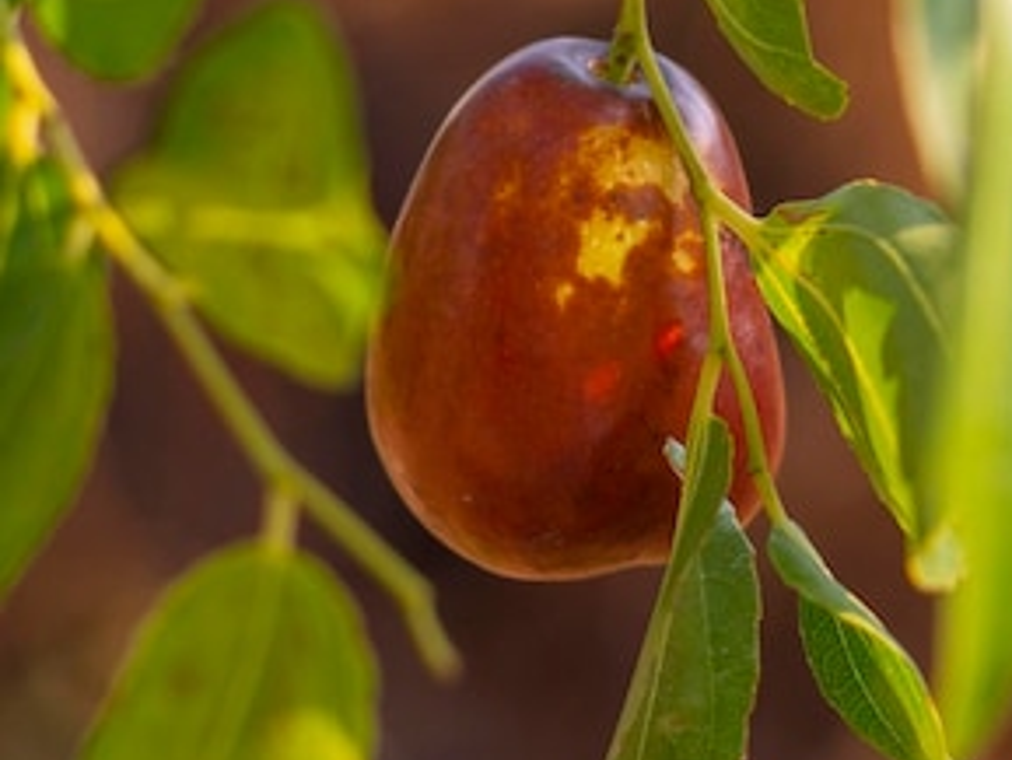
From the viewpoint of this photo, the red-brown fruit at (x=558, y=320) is 25.2 centimeters away.
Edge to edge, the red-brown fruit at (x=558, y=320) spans 2.3 centimeters.
